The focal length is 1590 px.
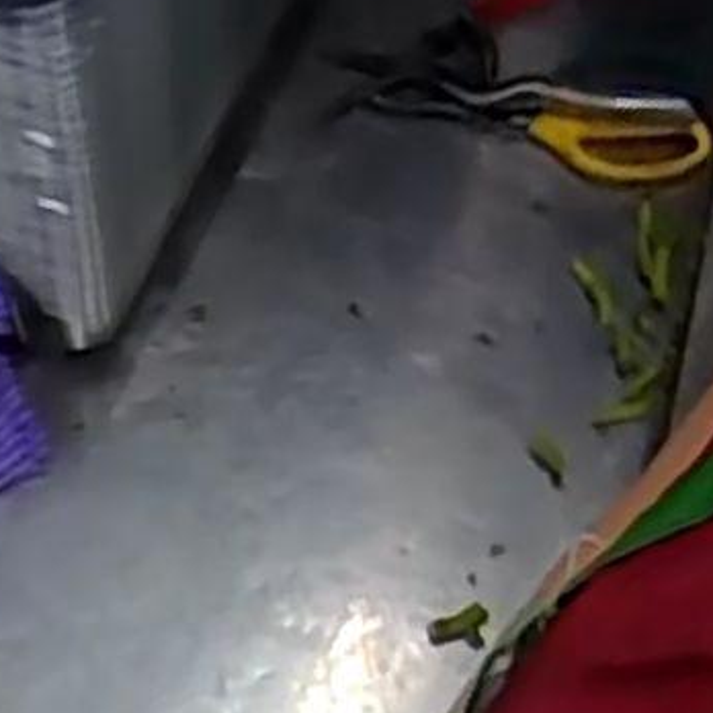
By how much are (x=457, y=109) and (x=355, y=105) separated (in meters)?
0.050

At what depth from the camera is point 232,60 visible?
0.660 meters

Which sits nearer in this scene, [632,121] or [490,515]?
[490,515]

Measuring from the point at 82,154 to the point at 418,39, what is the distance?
1.046ft

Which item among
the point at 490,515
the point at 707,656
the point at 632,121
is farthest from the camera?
the point at 632,121

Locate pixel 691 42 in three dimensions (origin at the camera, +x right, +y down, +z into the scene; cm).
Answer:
(16.2, -15.3, 80.1)

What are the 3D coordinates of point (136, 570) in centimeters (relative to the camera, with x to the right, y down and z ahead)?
(-9.2, 8.9, 65.3)

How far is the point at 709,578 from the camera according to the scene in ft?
0.954

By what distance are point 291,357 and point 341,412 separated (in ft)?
0.113

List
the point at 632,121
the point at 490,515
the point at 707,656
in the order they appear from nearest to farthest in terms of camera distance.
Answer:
the point at 707,656
the point at 490,515
the point at 632,121

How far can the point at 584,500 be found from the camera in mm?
684

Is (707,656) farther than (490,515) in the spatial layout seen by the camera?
No

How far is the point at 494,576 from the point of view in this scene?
26.10 inches

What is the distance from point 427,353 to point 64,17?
0.924 ft

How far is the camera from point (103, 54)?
0.508 meters

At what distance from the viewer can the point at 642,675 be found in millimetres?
286

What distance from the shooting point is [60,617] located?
64.0 cm

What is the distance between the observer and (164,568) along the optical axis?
0.654 metres

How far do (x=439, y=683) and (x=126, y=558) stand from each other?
0.139 m

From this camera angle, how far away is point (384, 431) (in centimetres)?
69.6

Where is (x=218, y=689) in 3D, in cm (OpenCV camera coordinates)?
(-5.5, 13.4, 62.8)

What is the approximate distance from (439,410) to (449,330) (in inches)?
1.69
